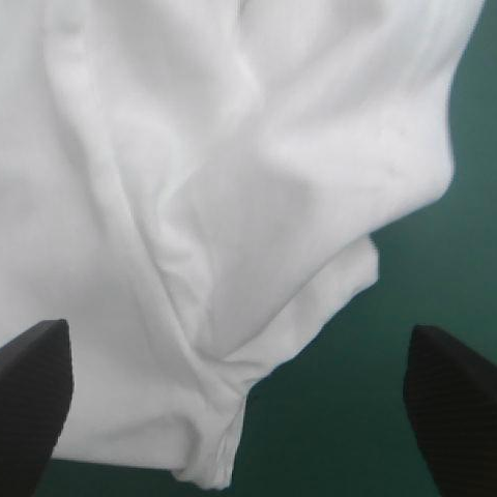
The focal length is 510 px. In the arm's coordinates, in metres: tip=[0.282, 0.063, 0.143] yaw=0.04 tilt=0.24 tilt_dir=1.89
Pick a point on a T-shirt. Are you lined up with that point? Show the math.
T-shirt: pixel (214, 238)
Spot straight below the gripper: (250, 285)
Offset right in the picture ~ -0.013 m
Offset up in the picture ~ 0.018 m
Picture right, in the arm's axes = (cos(yaw), sin(yaw)) = (cos(0.04), sin(0.04)) = (0.999, 0.040)
Picture up, in the arm's axes = (-sin(yaw), cos(yaw)) = (-0.040, 0.999)
Move = offset right * picture right + offset up * picture up = -0.013 * (0.999, 0.040) + 0.018 * (-0.040, 0.999) = (-0.014, 0.017) m
Goal = tip + move = (0.282, 0.063) + (-0.014, 0.017) = (0.268, 0.080) m
Length of the move = sqrt((-0.014)**2 + 0.017**2) = 0.022 m
Lined up (within 0.02 m)? 0.022 >= 0.02, so no
